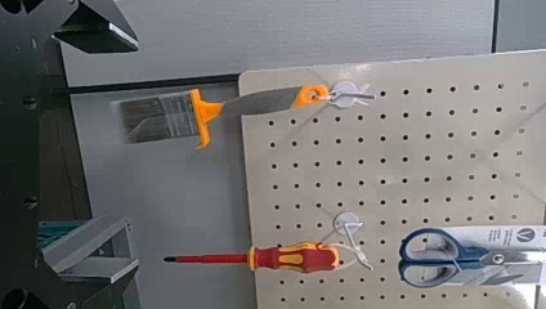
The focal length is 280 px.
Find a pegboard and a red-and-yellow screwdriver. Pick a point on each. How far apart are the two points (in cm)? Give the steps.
Pegboard: at (425, 159), depth ≈ 36.4 cm
Red-and-yellow screwdriver: at (305, 258), depth ≈ 29.9 cm
Offset across the image ≈ 19.6 cm
Depth offset = 36.4 − 29.9 = 6.5 cm
Straight-line distance = √(offset across the image² + depth offset²) = √(19.6² + 6.5²) = 20.6 cm
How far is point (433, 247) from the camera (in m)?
0.30
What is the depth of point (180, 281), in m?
0.45
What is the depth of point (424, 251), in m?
0.30
